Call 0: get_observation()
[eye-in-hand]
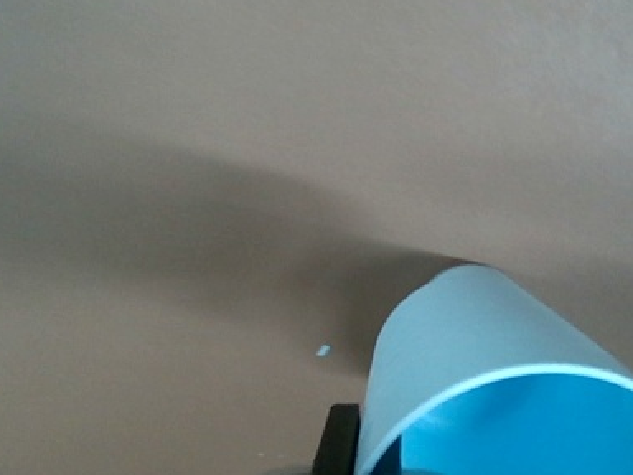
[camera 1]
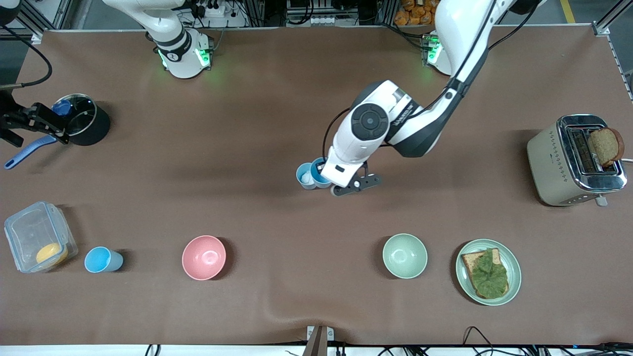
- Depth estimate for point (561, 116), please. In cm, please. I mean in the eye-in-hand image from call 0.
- 30.3 centimeters
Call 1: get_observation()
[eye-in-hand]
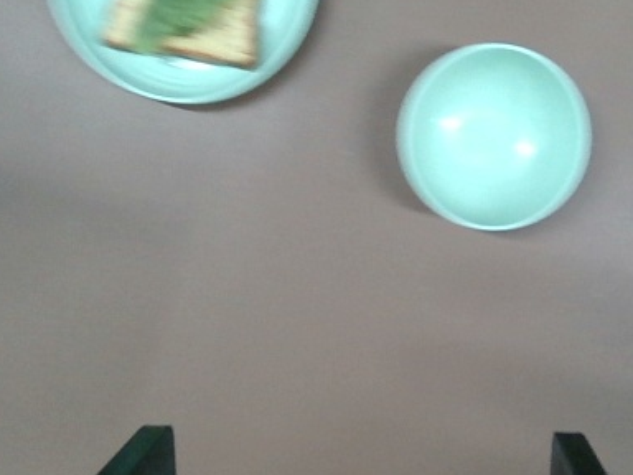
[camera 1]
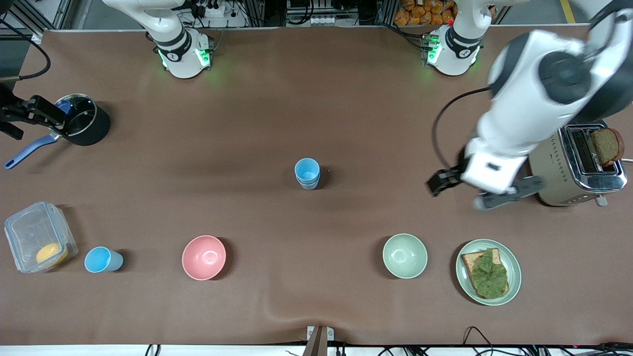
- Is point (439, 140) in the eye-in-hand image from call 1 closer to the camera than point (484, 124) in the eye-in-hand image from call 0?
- no
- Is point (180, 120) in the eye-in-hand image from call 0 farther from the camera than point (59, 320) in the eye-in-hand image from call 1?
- no
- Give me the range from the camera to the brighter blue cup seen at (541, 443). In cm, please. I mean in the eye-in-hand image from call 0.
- 19.0 centimeters
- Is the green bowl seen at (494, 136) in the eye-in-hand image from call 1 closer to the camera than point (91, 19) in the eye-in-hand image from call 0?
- no
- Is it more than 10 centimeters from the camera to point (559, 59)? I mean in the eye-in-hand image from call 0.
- yes
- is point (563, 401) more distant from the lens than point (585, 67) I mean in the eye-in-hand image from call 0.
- no
